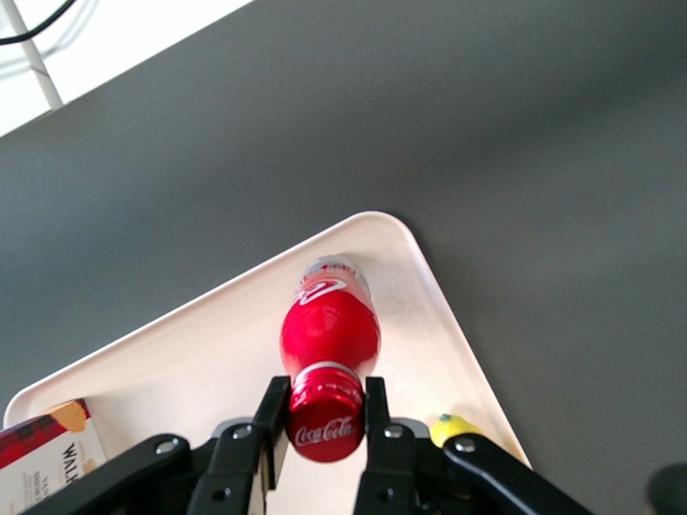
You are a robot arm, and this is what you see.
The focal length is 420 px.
Looking at this photo, what's the depth of the coke bottle at x=330, y=340 in mm? Number only. 157
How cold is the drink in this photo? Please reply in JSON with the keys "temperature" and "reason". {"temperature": null, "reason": "I can't tell how cold the drink is from a photo."}
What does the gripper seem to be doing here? It seems to be gripping a Coca-Cola bottle by its cap end, either picking it up from the tray or putting it down there.
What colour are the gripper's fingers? Black
